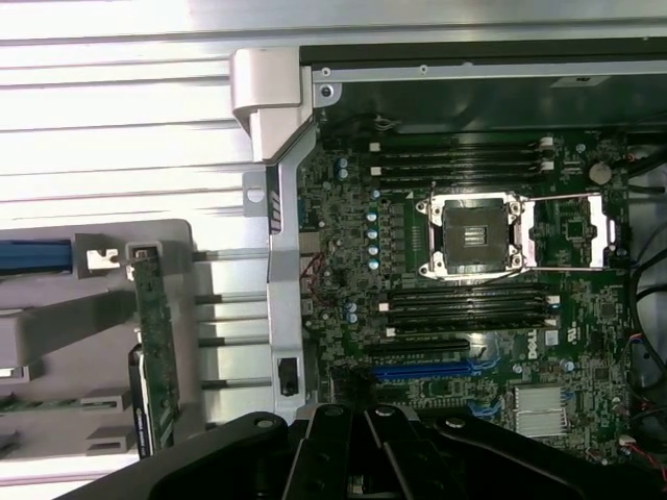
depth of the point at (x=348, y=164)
Approx. 0.356 m
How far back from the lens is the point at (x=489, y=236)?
Approx. 0.360 m
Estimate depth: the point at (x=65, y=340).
Approx. 0.278 m
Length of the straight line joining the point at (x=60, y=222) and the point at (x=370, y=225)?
Approx. 0.282 m
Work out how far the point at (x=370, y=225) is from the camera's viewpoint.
Approx. 0.358 m
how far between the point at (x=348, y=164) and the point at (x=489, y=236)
Approx. 0.139 m
